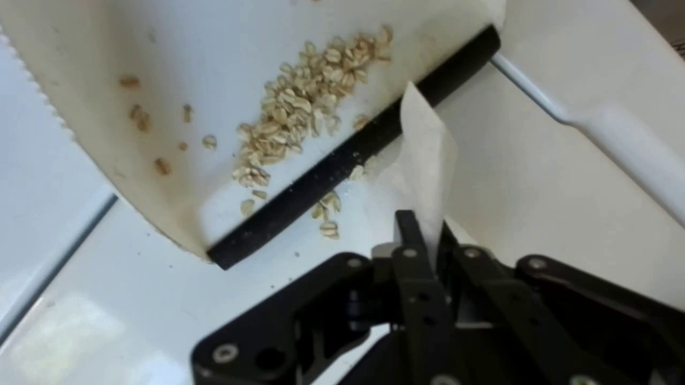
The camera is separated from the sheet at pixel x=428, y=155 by 0.16 meters.
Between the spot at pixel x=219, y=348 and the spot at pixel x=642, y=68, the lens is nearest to the spot at pixel x=219, y=348.
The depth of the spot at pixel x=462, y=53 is 0.21 meters.
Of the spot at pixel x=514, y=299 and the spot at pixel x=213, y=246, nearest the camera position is the spot at pixel x=514, y=299.
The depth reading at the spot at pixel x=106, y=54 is 0.19 meters.
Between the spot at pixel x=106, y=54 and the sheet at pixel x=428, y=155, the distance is 0.16 meters.
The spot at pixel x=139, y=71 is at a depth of 0.19 meters.
